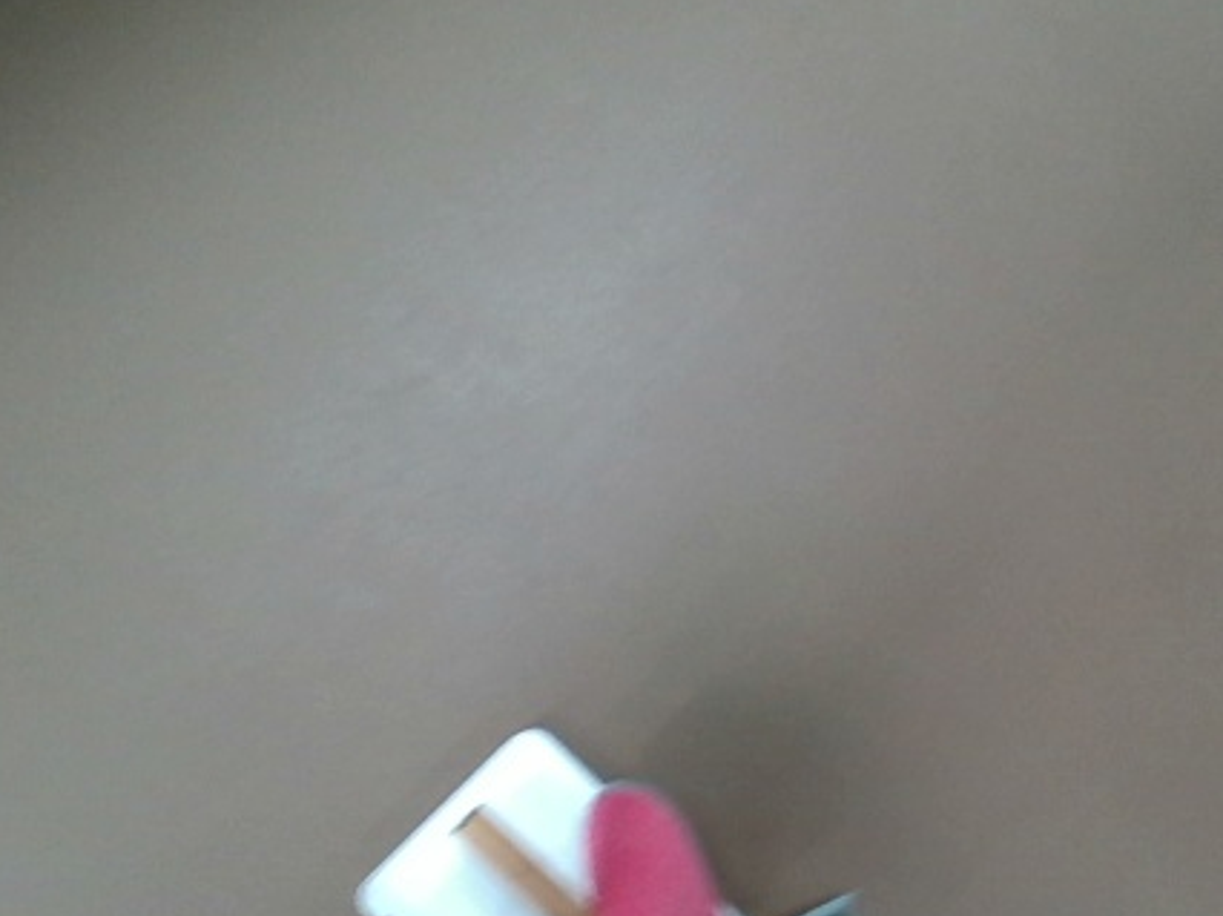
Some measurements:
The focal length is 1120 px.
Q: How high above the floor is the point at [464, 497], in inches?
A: about 0.0 in
